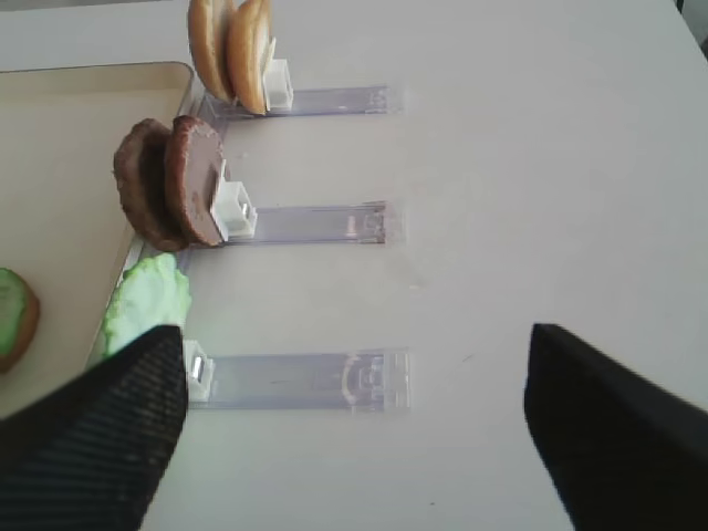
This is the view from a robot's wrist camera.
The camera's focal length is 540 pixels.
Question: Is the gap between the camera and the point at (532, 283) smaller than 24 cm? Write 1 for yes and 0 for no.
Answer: 0

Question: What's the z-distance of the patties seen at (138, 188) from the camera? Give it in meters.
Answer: 0.348

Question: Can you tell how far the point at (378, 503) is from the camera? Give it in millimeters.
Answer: 296

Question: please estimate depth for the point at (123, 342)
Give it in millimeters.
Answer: 264

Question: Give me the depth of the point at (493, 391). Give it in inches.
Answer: 12.9

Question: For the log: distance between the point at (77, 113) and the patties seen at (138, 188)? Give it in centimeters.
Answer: 24.1

